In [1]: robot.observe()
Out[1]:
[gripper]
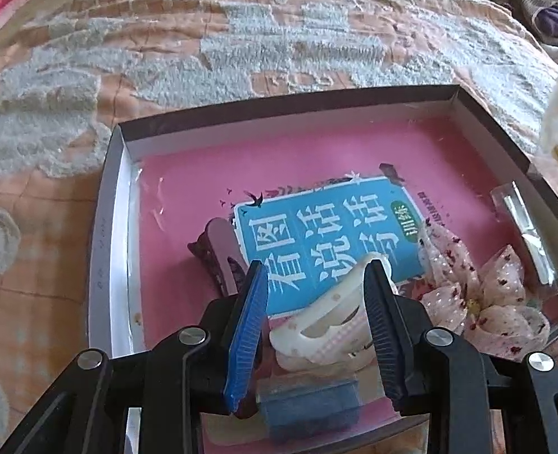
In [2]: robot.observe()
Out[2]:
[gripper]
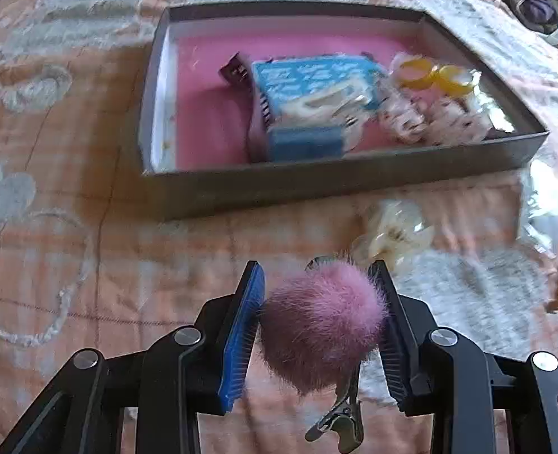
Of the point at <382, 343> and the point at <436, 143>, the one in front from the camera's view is the point at <382, 343>.
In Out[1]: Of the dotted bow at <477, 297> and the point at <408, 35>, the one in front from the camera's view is the dotted bow at <477, 297>.
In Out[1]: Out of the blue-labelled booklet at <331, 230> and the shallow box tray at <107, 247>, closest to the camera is the shallow box tray.
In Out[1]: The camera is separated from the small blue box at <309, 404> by 13.3 centimetres.
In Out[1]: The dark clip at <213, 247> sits 18.0 centimetres from the camera.
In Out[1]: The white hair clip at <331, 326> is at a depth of 15.9 centimetres.
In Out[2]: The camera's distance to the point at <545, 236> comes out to 20.1 centimetres.
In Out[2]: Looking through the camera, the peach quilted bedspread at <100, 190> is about 19.8 centimetres away.
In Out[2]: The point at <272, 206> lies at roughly 20.2 centimetres from the camera.
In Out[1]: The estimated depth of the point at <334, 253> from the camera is 20.9 centimetres.
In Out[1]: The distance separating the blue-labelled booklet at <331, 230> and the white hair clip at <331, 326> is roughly 7.5 centimetres.
